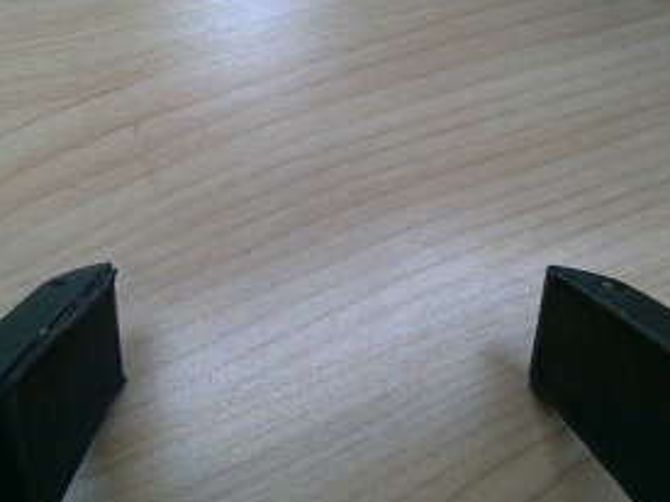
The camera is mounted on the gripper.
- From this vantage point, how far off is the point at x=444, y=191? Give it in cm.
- Around 12.7 cm
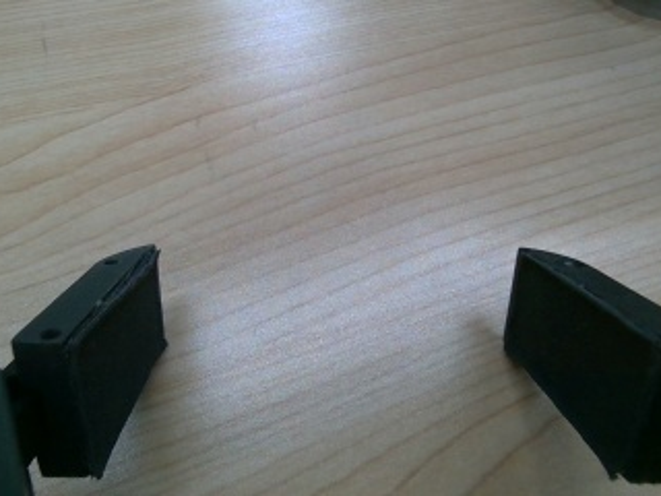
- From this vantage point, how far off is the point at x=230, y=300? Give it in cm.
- Around 10.6 cm
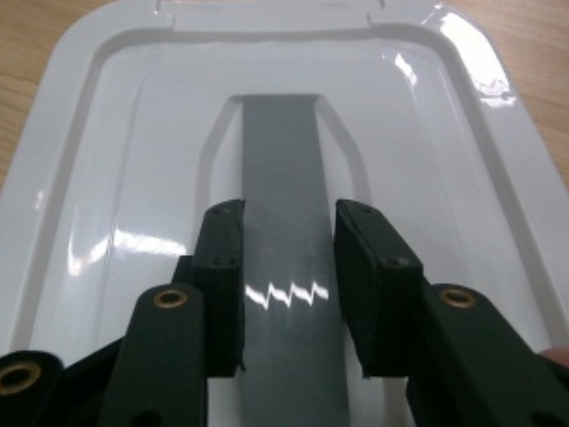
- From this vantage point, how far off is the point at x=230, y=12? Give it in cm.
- Around 16.4 cm
